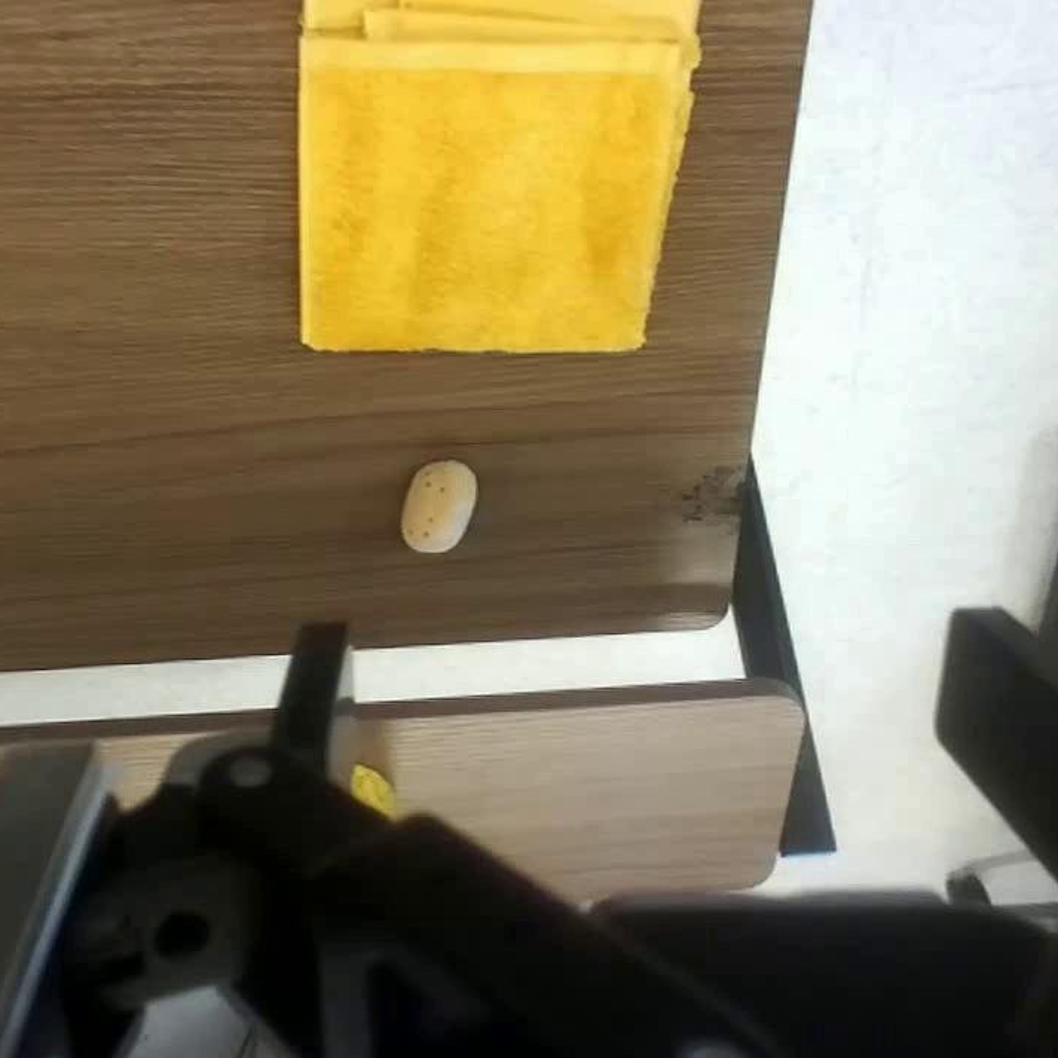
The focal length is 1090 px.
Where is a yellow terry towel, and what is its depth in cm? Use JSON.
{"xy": [491, 116], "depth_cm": 53.0}
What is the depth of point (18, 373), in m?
0.591
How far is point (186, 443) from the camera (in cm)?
61.6
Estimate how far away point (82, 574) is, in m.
0.658
